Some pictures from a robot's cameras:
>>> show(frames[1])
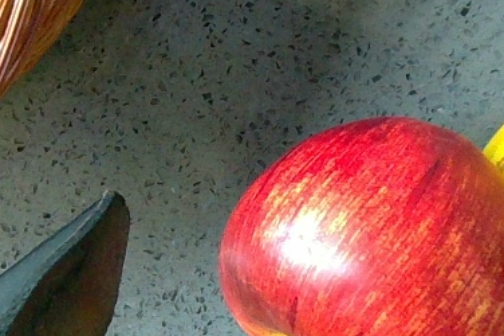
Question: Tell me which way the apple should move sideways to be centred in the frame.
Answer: left

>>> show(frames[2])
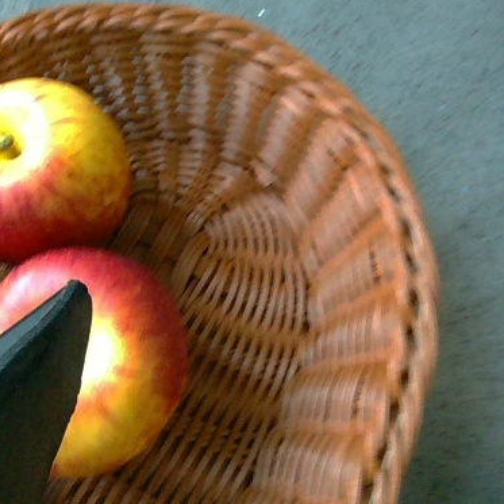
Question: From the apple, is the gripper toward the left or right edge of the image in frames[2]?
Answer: right

